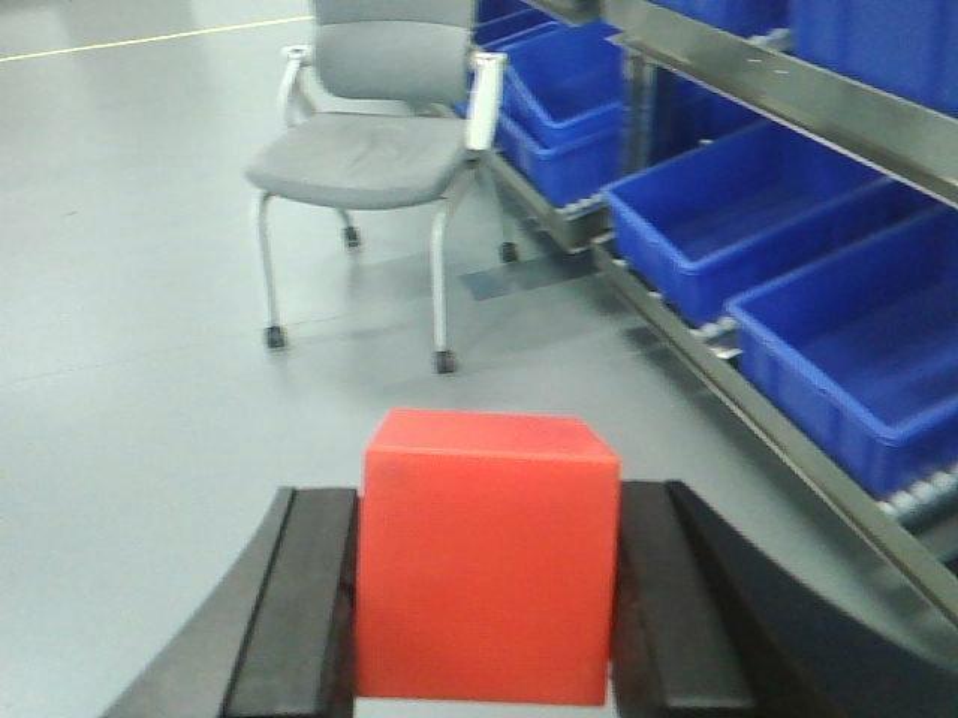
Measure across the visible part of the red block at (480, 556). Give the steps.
Physical span ≈ 3.5 cm
Edge pixels: (360, 552), (614, 562)
Span in pixels = √((614 - 360)² + (562 - 552)²) = 254 px
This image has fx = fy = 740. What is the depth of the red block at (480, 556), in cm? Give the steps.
Distance from the camera = focal length × physical span / span in pixels = 740 × 3.5 / 254 = 10.2 cm
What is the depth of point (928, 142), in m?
0.819
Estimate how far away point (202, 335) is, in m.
1.840
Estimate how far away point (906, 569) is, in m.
1.045
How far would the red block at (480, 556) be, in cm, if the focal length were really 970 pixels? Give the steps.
Distance from the camera = focal length × physical span / span in pixels = 970 × 3.5 / 254 = 13.4 cm
